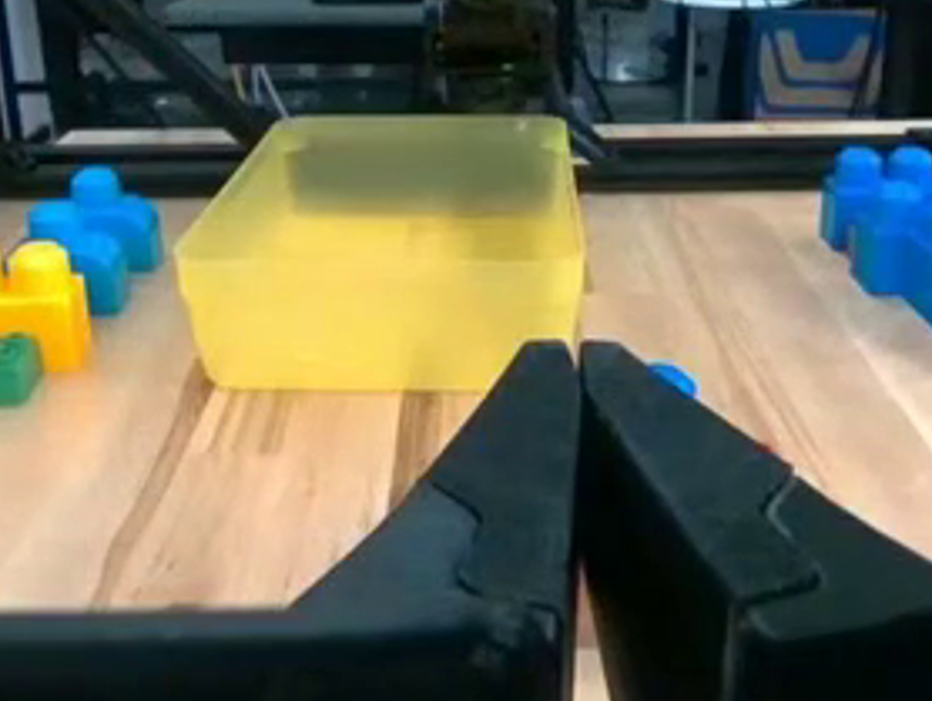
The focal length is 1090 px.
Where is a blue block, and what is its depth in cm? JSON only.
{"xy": [51, 219], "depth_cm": 57.2}
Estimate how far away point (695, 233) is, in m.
0.697
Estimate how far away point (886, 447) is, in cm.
45.3
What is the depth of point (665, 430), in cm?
8.3
